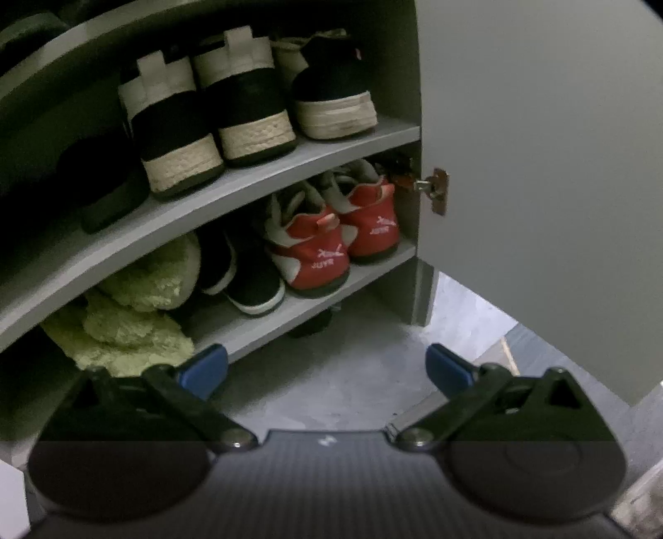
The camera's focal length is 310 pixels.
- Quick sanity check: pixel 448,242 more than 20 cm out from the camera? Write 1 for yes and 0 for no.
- 1
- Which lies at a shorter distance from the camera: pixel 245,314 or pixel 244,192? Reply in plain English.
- Pixel 244,192 is nearer the lens.
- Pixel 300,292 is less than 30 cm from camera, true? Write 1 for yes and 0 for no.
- 0
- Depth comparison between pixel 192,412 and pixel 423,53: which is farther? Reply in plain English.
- Pixel 423,53 is the more distant one.
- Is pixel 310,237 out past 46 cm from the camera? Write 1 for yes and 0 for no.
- 0
